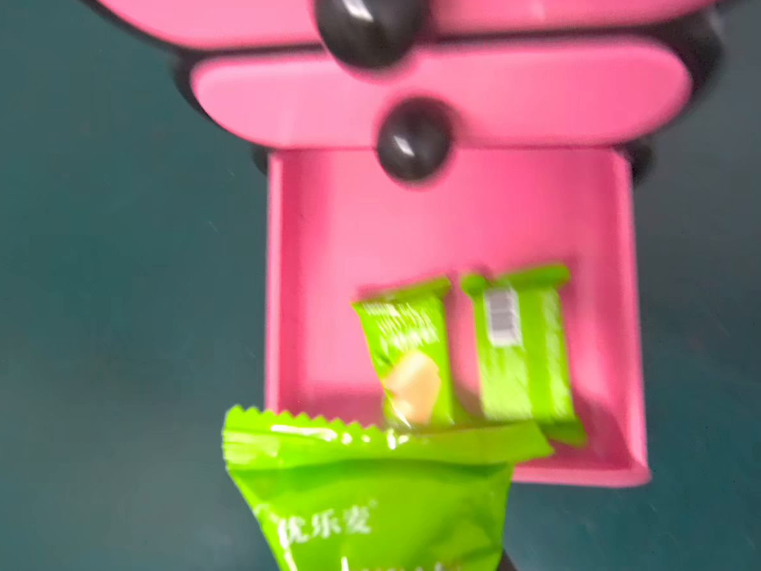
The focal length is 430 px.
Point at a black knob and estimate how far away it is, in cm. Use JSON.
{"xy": [416, 132], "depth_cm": 12.2}
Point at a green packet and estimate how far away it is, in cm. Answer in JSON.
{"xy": [519, 323], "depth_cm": 18.0}
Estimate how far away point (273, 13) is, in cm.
10.0
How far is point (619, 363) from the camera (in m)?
0.167
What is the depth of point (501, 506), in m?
0.070
